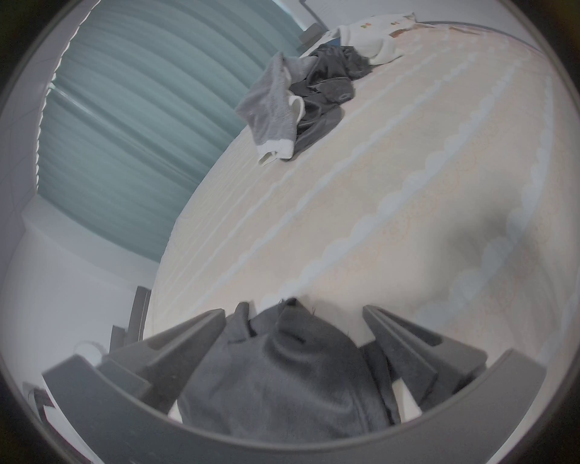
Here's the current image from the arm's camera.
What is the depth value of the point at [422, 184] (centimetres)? about 9.6 cm
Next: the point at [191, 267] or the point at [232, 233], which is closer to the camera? the point at [232, 233]
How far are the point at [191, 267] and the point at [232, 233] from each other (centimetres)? about 19.8 cm
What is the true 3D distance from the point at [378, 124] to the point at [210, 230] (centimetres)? about 39.6 cm
